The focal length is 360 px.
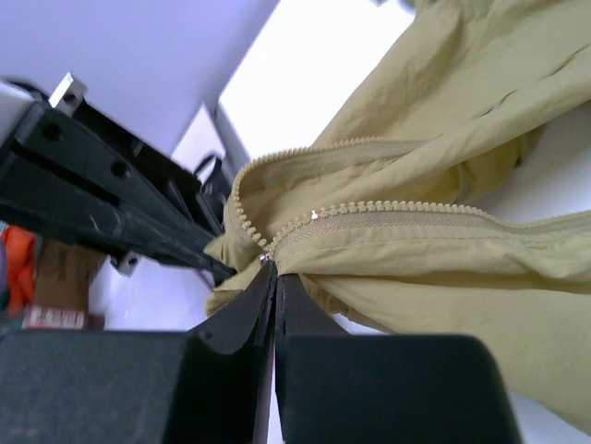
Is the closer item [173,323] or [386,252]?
[386,252]

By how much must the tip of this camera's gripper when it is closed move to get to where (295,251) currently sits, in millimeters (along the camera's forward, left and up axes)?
(-12, -6, 8)

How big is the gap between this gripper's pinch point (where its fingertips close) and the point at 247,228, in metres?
0.026

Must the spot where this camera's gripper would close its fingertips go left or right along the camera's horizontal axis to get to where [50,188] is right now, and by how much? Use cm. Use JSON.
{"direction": "left", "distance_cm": 10.9}

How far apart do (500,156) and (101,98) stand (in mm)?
680

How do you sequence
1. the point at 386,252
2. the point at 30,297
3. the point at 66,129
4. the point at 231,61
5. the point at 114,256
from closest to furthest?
the point at 386,252 → the point at 66,129 → the point at 114,256 → the point at 231,61 → the point at 30,297

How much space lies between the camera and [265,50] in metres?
0.620

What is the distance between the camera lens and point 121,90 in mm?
672

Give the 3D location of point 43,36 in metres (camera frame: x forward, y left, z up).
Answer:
(0.576, 0.405, 0.307)

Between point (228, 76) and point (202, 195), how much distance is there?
1.885 feet

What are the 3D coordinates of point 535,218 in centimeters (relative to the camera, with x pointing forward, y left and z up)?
(26.1, -17.5, 0.6)

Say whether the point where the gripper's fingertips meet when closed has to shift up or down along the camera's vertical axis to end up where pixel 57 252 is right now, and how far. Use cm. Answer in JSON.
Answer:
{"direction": "down", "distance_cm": 5.5}

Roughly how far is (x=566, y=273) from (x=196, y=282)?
1.651 ft

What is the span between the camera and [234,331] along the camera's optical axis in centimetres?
7.6

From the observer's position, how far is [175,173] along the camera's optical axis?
22.9cm

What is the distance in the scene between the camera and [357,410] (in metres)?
0.030

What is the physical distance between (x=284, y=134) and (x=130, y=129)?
0.388 m

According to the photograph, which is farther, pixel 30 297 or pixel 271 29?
pixel 30 297

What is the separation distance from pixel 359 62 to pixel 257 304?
0.421 metres

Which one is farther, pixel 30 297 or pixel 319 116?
pixel 30 297

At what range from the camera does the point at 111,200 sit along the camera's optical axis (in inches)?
7.07

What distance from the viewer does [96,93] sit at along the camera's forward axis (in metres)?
0.660

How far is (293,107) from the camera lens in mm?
518

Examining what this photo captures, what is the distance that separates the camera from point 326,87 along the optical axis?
47.6 centimetres

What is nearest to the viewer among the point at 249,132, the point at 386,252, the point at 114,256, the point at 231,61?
the point at 386,252

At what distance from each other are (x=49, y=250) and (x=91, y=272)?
13.1cm

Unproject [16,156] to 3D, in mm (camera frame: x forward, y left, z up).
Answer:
(162, 126, 32)
